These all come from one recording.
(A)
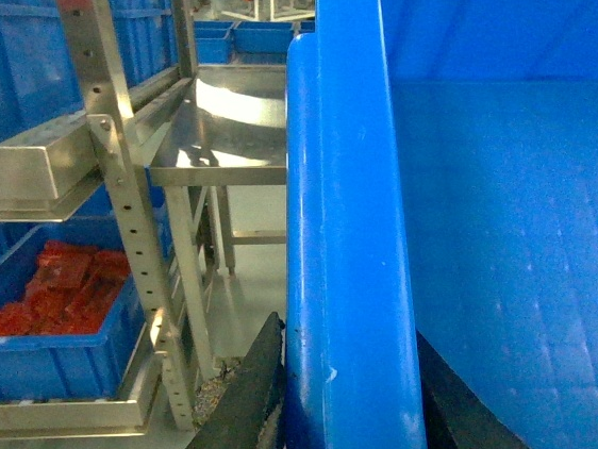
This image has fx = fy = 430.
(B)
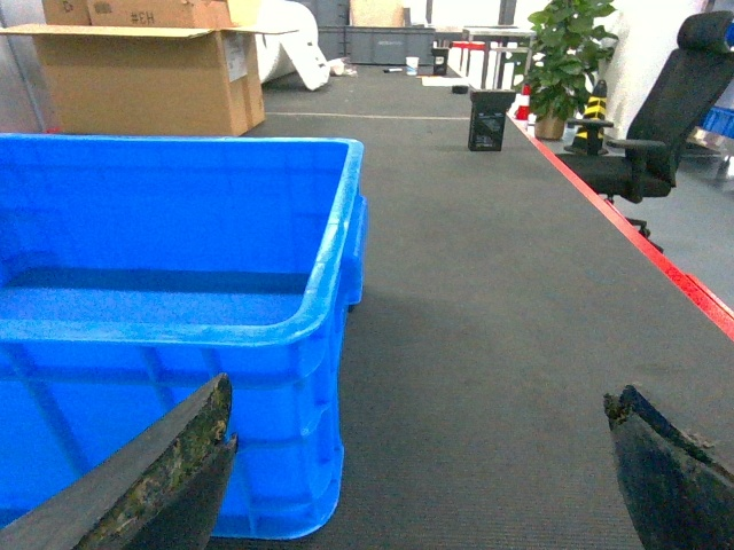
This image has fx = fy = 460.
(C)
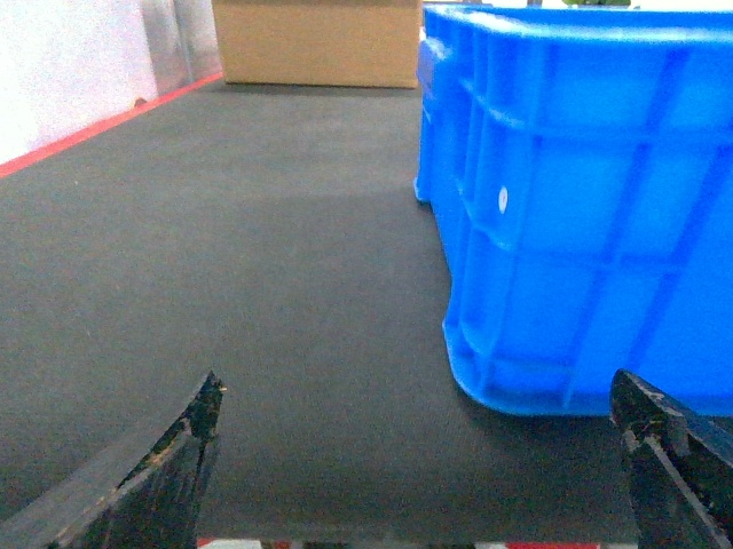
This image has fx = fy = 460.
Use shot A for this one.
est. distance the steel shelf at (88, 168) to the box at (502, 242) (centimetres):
58.1
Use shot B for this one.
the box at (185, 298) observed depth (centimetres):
50.5
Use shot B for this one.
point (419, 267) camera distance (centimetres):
60.0
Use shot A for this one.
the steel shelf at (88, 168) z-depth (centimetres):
63.3
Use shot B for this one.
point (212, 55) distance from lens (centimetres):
105.1
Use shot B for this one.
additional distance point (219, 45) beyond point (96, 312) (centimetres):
55.6
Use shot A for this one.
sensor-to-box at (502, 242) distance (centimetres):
24.8
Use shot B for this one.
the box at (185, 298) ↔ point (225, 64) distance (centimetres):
78.9
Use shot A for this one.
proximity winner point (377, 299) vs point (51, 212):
point (377, 299)
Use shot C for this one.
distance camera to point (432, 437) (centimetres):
22.7
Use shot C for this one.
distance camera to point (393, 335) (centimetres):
28.6
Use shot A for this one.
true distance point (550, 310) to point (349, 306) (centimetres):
21.1
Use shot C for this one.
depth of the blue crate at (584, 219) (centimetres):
17.2
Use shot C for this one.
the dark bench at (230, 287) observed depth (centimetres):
32.9
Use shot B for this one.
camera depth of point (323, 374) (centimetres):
24.1
